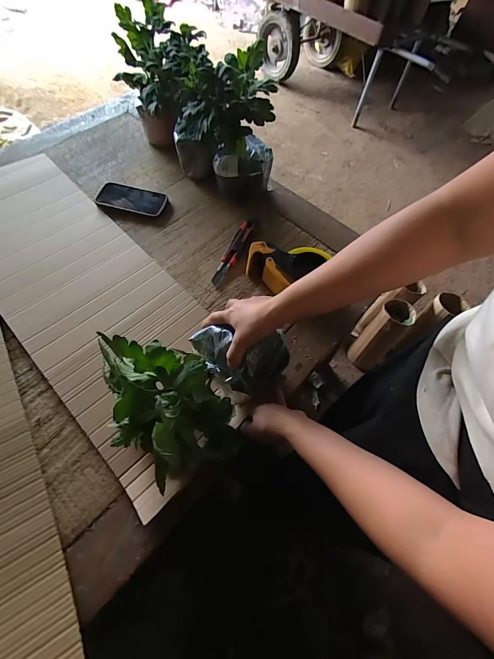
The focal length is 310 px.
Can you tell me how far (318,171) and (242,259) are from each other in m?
1.508

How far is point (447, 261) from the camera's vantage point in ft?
0.949

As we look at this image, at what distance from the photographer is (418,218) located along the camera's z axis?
0.276 m

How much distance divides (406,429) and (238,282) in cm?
41.7

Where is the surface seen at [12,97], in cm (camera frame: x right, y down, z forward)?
(-129.1, -127.6, 169.2)

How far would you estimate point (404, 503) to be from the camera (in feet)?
0.851

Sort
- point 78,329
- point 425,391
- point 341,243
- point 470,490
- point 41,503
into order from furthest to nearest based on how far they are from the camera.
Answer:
point 341,243
point 78,329
point 41,503
point 425,391
point 470,490

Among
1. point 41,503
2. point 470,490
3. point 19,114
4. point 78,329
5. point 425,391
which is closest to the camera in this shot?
point 470,490

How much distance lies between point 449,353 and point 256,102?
0.543 meters

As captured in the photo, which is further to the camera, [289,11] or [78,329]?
[289,11]

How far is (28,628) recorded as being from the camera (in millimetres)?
359

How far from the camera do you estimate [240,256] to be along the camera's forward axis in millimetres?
655

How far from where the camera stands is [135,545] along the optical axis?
0.420 metres

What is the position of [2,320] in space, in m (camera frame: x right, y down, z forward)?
(-0.439, -0.016, 0.553)

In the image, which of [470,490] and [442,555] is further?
[470,490]

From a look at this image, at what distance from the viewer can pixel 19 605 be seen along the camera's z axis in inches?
14.61

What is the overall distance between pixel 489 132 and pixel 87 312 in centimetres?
274.9

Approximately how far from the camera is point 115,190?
0.729 m

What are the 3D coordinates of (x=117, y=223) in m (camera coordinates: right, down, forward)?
(-0.292, -0.239, 0.692)

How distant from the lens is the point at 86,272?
64.1cm

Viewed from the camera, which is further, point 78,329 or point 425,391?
point 78,329

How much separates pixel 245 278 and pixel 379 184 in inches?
61.49

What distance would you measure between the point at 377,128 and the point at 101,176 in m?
2.038
